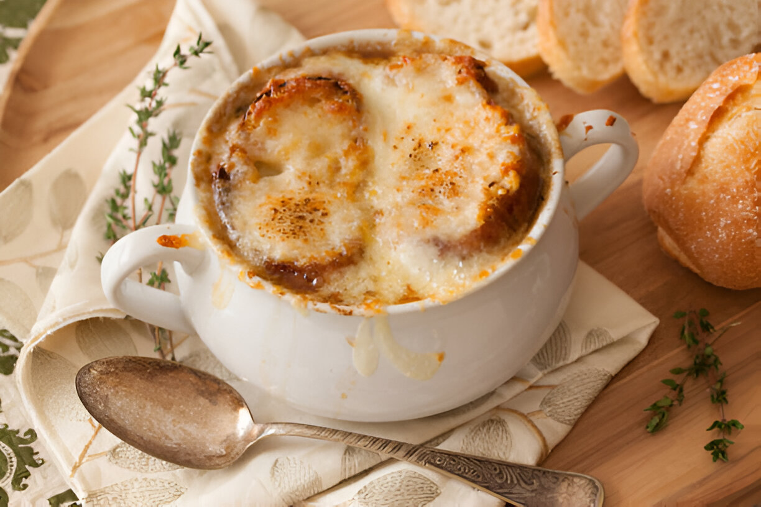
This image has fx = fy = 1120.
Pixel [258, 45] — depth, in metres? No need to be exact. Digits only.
0.46
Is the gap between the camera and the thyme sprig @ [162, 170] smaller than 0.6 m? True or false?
true
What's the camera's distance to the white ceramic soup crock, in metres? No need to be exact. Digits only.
0.31
